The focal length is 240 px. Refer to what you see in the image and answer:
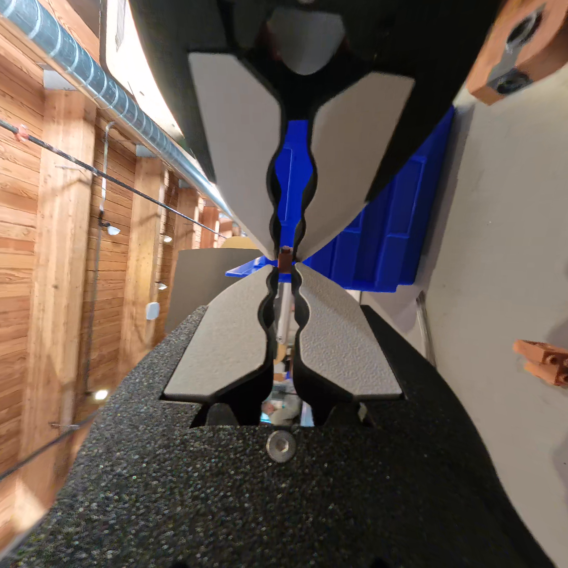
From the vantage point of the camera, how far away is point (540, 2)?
10.3 cm

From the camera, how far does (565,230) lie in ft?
0.418

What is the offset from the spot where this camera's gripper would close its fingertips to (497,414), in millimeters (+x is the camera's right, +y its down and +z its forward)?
(139, 95, 10)

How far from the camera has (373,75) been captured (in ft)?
0.222

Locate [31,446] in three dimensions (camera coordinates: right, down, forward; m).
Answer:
(-2.451, 1.576, 2.311)

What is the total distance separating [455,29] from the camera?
0.196 ft

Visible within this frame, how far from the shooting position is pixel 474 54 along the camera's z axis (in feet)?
0.206

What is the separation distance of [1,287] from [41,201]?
2.739 ft

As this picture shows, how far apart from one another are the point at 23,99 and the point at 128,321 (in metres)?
2.607

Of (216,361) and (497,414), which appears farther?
(497,414)

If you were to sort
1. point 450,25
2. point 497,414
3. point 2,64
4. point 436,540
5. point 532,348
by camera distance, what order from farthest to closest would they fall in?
point 2,64 → point 497,414 → point 532,348 → point 450,25 → point 436,540

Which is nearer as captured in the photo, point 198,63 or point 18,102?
point 198,63

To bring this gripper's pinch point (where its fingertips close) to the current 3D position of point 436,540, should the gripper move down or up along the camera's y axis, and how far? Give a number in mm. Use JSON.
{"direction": "down", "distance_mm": 51}

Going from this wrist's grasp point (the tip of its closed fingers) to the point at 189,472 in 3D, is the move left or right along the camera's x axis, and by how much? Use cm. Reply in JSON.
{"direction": "left", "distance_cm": 1.7}

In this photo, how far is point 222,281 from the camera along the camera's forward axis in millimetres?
690

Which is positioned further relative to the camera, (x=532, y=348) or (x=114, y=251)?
(x=114, y=251)

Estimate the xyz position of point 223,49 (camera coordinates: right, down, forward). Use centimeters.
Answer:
(-1.7, -6.5, 6.6)

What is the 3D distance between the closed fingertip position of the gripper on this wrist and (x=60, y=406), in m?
3.284

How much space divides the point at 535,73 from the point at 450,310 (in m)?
0.161

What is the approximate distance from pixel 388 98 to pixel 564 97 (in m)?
0.152

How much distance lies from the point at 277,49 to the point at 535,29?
0.389 feet

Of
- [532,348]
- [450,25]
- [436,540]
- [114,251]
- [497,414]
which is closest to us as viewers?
[436,540]

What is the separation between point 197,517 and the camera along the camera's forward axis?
0.041 meters

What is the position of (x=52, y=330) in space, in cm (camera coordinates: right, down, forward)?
(-221.6, 44.8, 227.8)

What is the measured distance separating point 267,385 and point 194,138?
88 millimetres

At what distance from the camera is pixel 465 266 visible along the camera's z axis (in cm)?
19.9

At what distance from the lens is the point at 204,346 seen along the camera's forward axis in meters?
0.077
